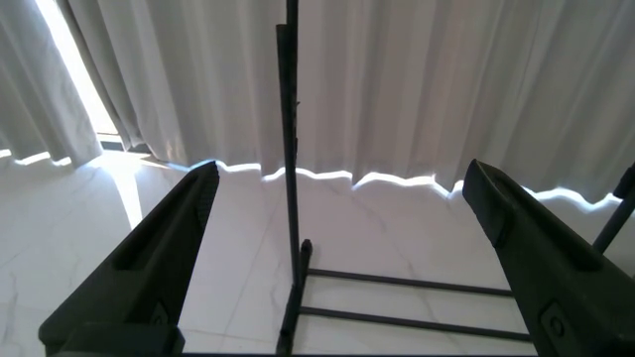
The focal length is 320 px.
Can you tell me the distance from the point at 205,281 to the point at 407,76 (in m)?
1.021

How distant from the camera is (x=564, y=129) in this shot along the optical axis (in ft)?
4.041

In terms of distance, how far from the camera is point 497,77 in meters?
1.161

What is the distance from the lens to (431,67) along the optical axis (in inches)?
46.79

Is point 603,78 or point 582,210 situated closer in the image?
point 603,78

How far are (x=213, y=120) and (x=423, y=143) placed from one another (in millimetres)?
921

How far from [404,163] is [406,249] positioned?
429 millimetres

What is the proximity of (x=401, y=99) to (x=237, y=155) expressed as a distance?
0.775 m

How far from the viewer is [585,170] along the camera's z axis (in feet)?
4.317

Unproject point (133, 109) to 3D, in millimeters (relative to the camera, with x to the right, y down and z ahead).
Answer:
(-849, -328, 1473)

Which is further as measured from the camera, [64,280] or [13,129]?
[13,129]

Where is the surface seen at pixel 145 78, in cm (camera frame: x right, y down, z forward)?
(-73.3, -43.4, 136.0)

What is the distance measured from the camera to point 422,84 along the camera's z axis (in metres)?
1.222

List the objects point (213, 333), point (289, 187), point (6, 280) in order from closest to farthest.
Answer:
point (289, 187)
point (213, 333)
point (6, 280)

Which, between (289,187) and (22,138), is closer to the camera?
(289,187)

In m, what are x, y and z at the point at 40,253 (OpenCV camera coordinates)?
(-0.961, 0.254, 1.099)

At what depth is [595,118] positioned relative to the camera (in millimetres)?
1203

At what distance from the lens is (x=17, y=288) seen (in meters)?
0.982

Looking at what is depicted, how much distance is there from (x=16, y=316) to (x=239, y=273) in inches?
24.65

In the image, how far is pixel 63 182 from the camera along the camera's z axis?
142.1cm

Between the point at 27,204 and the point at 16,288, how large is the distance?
1.556ft

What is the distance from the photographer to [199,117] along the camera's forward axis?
143.5 cm

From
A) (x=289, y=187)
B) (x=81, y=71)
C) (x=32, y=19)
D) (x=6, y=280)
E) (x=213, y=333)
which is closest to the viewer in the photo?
(x=289, y=187)
